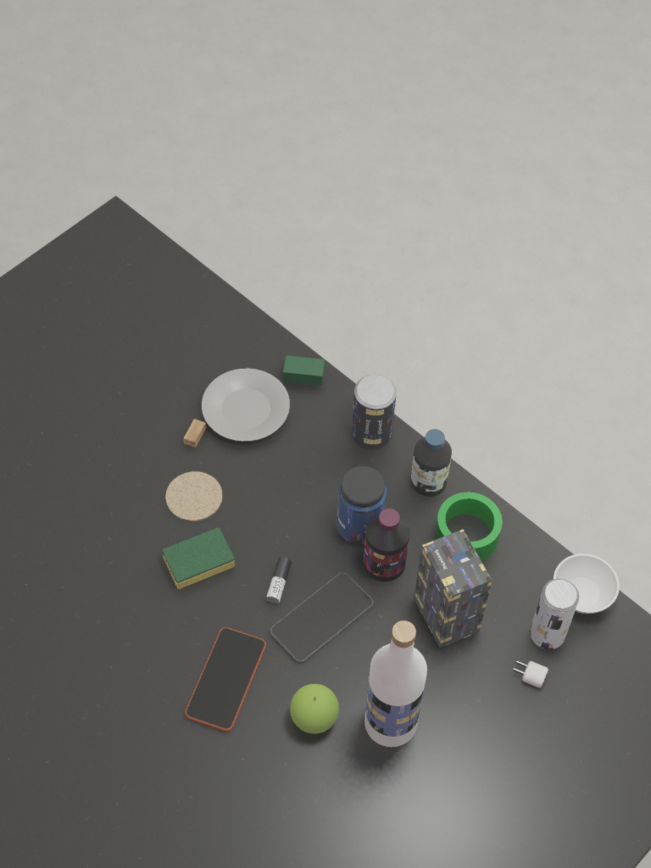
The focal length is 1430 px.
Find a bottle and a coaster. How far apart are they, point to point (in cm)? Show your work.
Bottle: at (386, 546), depth: about 210.8 cm
Coaster: at (194, 496), depth: about 226.4 cm
Difference in the image plane: about 30.4 cm
Depth difference = 226.4 - 210.8 = 15.6 cm
Total distance = sqrt(difference in the image plane^2 + depth difference^2) = sqrt(30.4^2 + 15.6^2) = 34.2 cm
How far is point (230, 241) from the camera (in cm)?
356.6
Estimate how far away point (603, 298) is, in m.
3.49
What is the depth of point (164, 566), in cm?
219.9
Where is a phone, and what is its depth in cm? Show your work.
Pixel: (225, 679)
Opposite edges: (206, 725), (244, 633)
Size in the image = sqrt((244 - 206)^2 + (725 - 633)^2) = 100 px
Real size: about 15.0 cm
Depth = focal length * real size / size in the image = 1430 * 15.0 / 100 = 214.5 cm
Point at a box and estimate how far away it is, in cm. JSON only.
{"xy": [452, 587], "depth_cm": 200.0}
